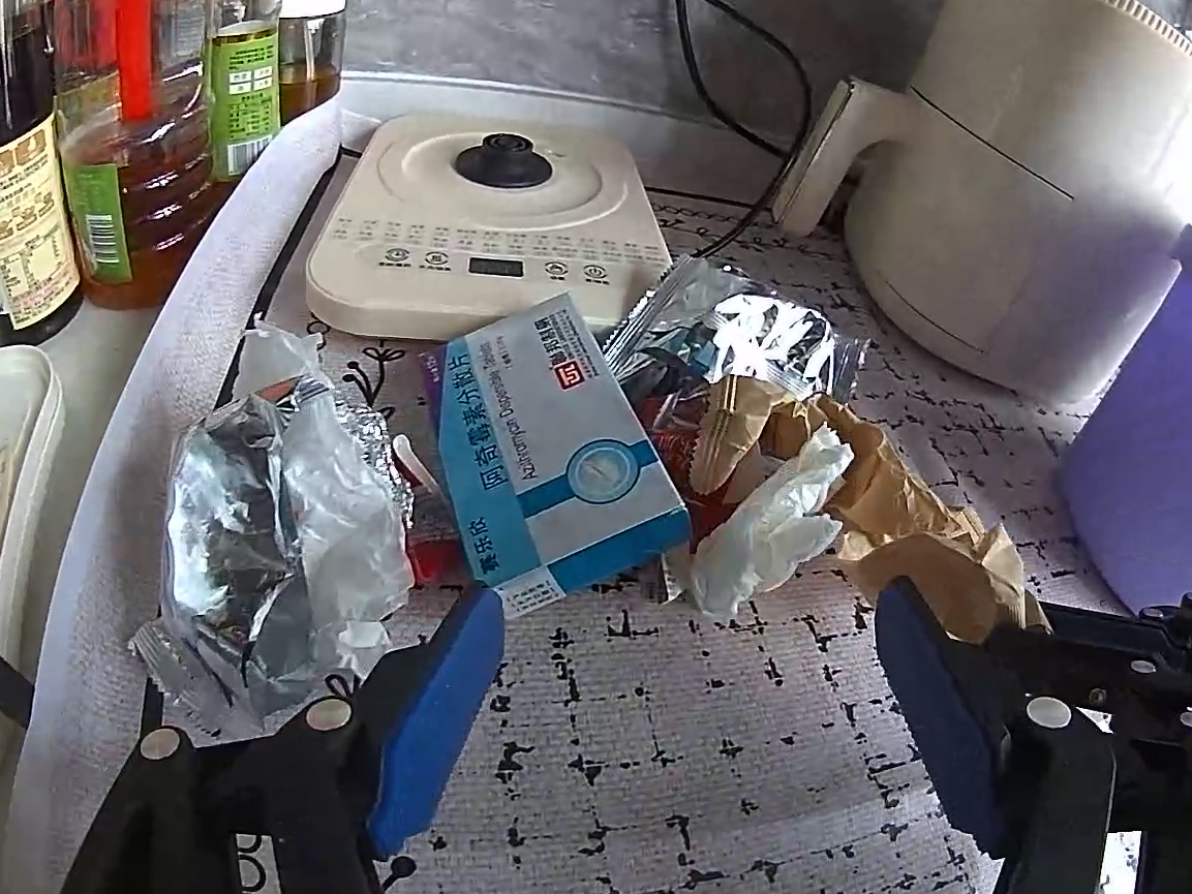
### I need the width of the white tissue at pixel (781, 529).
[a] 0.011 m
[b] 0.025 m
[b]

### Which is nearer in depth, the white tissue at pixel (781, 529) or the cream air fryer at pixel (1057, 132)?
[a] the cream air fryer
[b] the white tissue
[b]

